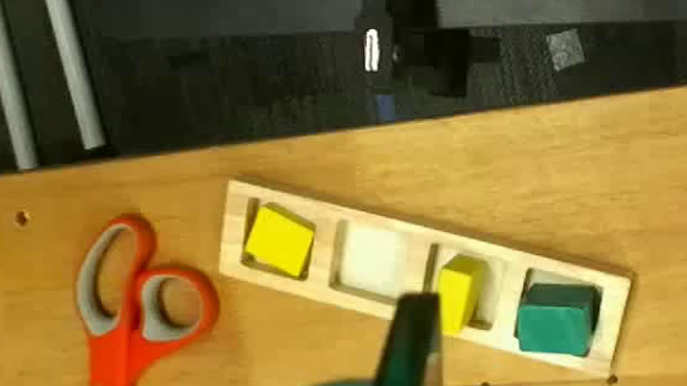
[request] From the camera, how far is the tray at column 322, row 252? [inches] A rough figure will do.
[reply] About 19 in
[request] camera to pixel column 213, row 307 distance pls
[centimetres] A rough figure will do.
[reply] About 51 cm
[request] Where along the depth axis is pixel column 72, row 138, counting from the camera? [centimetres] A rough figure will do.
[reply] About 158 cm
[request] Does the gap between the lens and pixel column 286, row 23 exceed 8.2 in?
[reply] Yep
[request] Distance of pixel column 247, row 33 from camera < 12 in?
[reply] Nope
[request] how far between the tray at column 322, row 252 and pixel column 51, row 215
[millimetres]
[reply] About 168 mm
